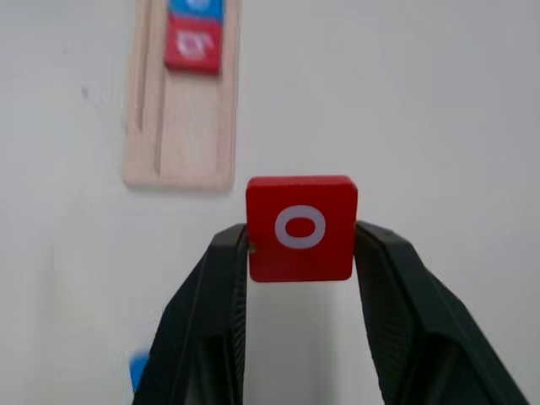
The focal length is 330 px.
<question>distance from camera to the spot at (x=175, y=71) (cm)?</question>
<answer>19.5</answer>
<question>Can you measure the spot at (x=114, y=76) to the spot at (x=175, y=71) (cm)?</question>
<answer>3.5</answer>
<question>How far does the spot at (x=152, y=139) lie from the point of view of this shot (cm)?</question>
<answer>18.9</answer>
<question>distance the spot at (x=152, y=139) and the spot at (x=479, y=346)
(Unit: cm)</question>
<answer>17.7</answer>
<question>Could you check which is nearer to the camera, the spot at (x=222, y=284) or the spot at (x=204, y=151)?</question>
<answer>spot at (x=222, y=284)</answer>
